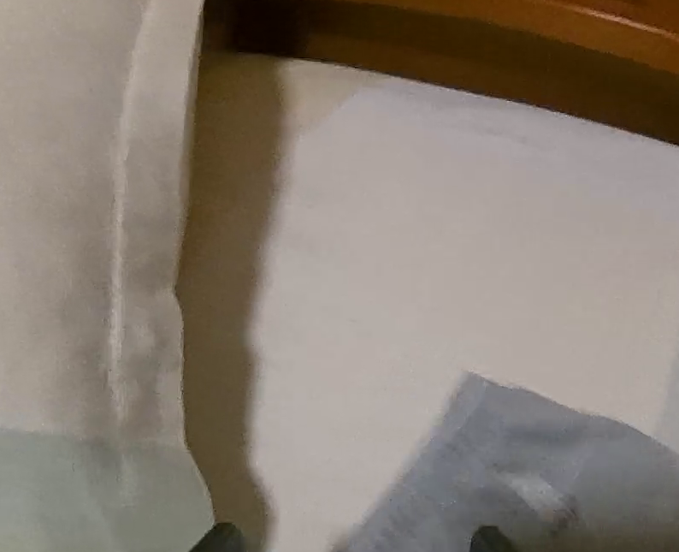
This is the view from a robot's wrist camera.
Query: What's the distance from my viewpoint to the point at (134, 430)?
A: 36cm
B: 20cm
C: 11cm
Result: B
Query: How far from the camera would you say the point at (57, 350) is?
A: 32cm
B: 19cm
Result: B
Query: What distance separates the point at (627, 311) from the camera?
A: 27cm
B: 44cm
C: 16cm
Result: A
